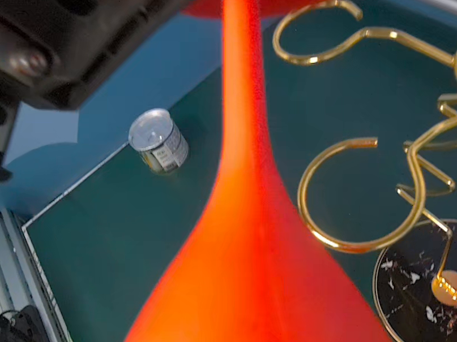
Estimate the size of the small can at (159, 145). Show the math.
Real size ≈ 9.6 cm
Endpoints: (140, 115), (174, 169)
Apparent size = √((174 − 140)² + (169 − 115)²) = 64 px
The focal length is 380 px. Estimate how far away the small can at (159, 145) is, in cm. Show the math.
Distance from the camera = focal length × real size / apparent size = 380 × 9.6 / 64 = 57.0 cm
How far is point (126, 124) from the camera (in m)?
0.729
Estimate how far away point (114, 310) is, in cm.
52.5
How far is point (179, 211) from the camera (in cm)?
57.5
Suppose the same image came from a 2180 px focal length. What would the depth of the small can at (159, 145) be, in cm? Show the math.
Distance from the camera = focal length × real size / apparent size = 2180 × 9.6 / 64 = 327.0 cm
